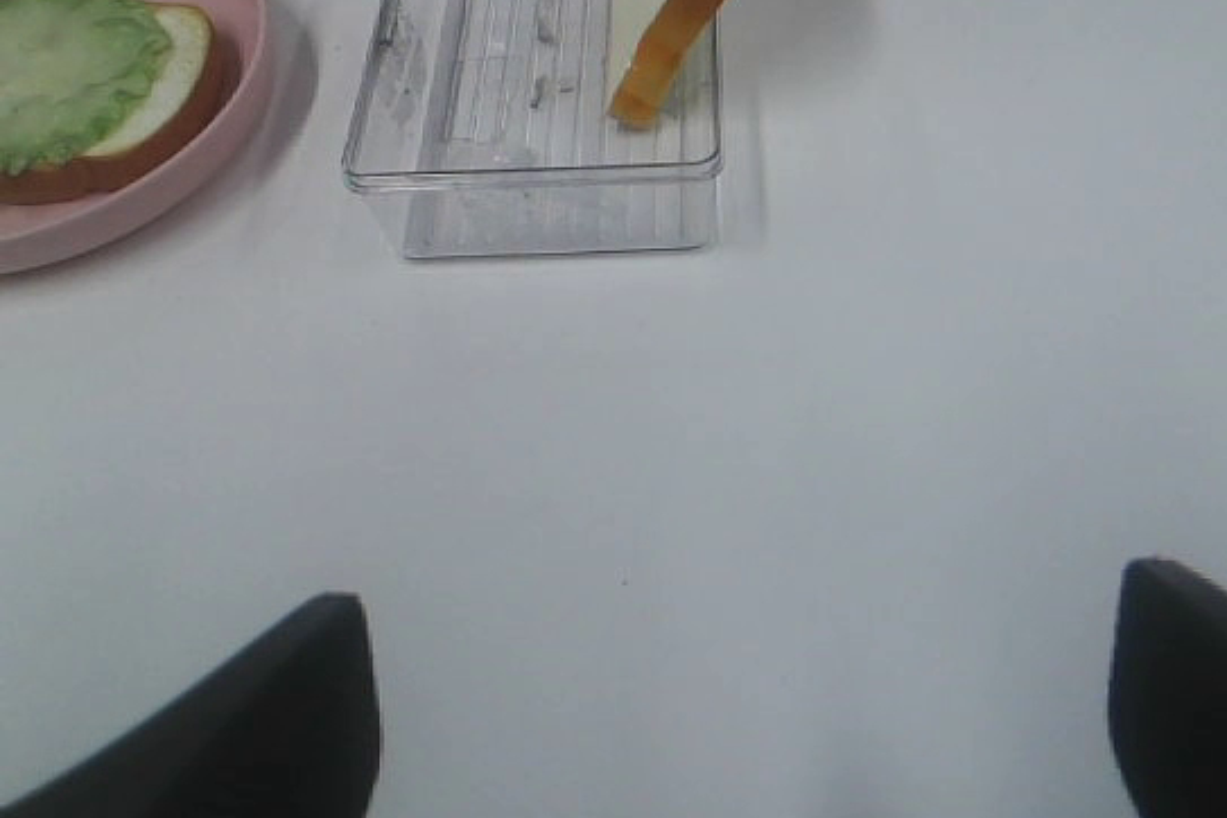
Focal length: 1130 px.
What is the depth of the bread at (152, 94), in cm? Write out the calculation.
Actual size ~ 9.5 cm
Opposite edges: (56, 200), (213, 29)
Apparent size = sqrt((213 - 56)**2 + (200 - 29)**2) = 232 px
Depth = focal length * actual size / apparent size = 1130 * 9.5 / 232 = 46.3 cm
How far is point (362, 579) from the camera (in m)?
0.358
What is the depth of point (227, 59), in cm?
48.6
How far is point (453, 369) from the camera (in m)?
0.403
